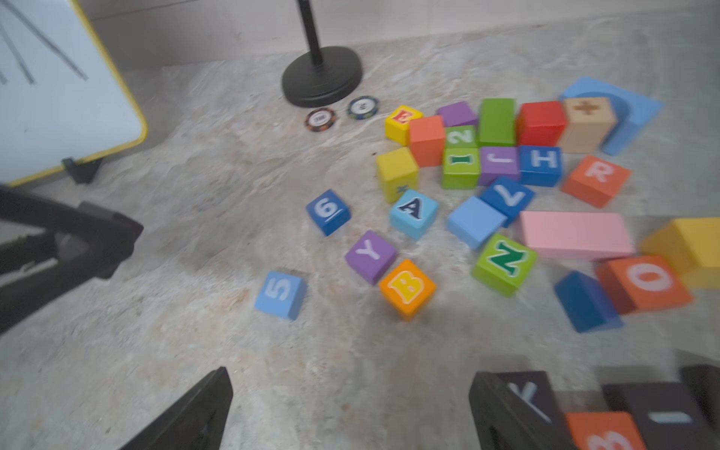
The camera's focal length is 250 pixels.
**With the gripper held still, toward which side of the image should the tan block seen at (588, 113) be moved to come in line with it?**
left

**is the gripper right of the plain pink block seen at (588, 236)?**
no

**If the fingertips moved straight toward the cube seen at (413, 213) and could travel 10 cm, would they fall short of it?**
yes

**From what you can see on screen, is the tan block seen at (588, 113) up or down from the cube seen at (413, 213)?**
up

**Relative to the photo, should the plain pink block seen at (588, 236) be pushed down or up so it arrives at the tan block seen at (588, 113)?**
up

